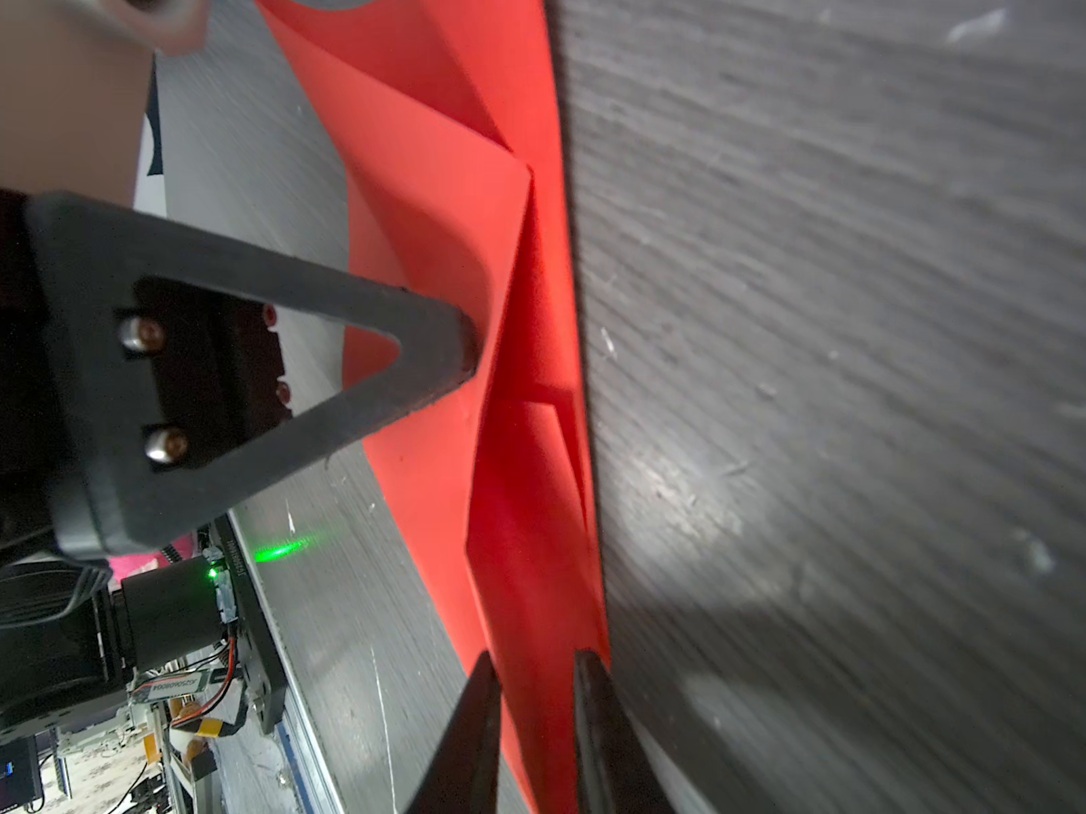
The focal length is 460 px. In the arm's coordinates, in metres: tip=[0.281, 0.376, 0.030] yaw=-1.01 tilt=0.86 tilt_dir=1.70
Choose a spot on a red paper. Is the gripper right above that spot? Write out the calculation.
Red paper: pixel (485, 239)
Where the gripper would land: (543, 669)
Error right in the image ≈ -0.018 m
Error up in the image ≈ 0.084 m
Image right, in the arm's axes = (cos(yaw), sin(yaw)) = (cos(-1.01), sin(-1.01)) = (0.532, -0.847)
Image up, in the arm's axes = (-sin(yaw), cos(yaw)) = (0.847, 0.532)
Move = error right × image right + error up × image up = -0.018 × (0.532, -0.847) + 0.084 × (0.847, 0.532) = (0.062, 0.060) m
Goal = tip + move = (0.281, 0.376) + (0.062, 0.060) = (0.343, 0.436) m
Distance to move = √(0.062² + 0.060²) = 0.086 m
Lined up (within 0.02 m)? 0.086 ≥ 0.02, so no
